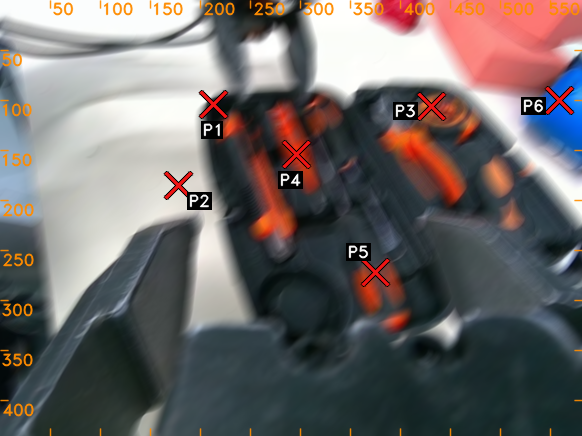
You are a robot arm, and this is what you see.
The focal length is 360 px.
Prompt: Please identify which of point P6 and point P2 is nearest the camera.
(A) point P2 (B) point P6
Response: A

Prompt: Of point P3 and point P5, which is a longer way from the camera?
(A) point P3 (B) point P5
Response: A

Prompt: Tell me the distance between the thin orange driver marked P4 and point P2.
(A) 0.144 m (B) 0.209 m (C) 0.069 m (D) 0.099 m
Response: D

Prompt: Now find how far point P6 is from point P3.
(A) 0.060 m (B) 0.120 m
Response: B

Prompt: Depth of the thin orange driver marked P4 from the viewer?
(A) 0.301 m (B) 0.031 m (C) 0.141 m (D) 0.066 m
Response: A

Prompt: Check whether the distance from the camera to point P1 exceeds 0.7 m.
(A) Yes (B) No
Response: B

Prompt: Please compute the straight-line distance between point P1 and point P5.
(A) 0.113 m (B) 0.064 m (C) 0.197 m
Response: C

